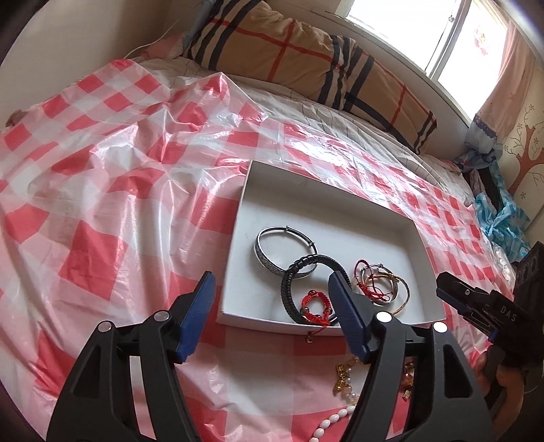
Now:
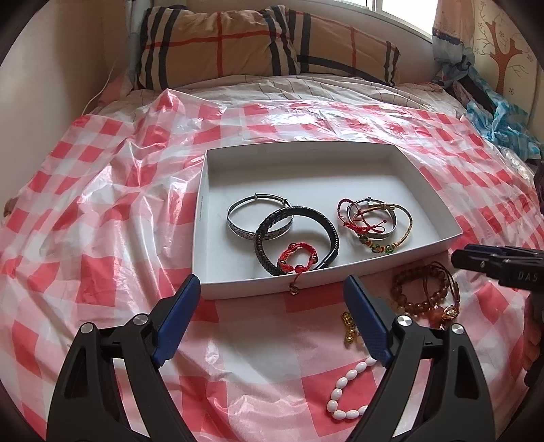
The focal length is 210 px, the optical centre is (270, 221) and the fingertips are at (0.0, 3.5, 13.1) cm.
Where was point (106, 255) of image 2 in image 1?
[110, 233]
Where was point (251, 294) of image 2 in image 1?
[263, 329]
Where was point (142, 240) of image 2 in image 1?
[158, 231]
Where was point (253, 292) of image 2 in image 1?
[267, 329]
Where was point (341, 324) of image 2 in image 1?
[335, 374]
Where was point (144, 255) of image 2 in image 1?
[157, 251]
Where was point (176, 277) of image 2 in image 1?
[188, 289]
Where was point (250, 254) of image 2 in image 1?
[270, 288]
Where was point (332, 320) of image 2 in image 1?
[328, 369]
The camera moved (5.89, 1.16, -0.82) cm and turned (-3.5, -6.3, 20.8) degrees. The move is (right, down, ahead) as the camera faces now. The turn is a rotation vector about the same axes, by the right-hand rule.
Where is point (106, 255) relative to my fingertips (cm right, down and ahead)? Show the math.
In image 1: (110, 233)
Lens distortion: too large to triangulate
Depth ≈ 16.7 cm
Right of the camera ≈ -17.1 cm
Down from the camera ≈ 3.5 cm
Offset = (right, down, depth) - fingertips = (-17.1, 3.5, 16.7) - (0.0, 3.5, 13.1) = (-17.1, 0.0, 3.6) cm
Is that point where the fingertips would close? no
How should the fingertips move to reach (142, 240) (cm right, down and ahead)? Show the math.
In image 1: (158, 231)
Lens distortion: too large to triangulate
Depth ≈ 18.8 cm
Right of the camera ≈ -13.3 cm
Down from the camera ≈ 1.9 cm
Offset = (right, down, depth) - fingertips = (-13.3, 1.9, 18.8) - (0.0, 3.5, 13.1) = (-13.3, -1.6, 5.7) cm
Is that point where the fingertips would close? no
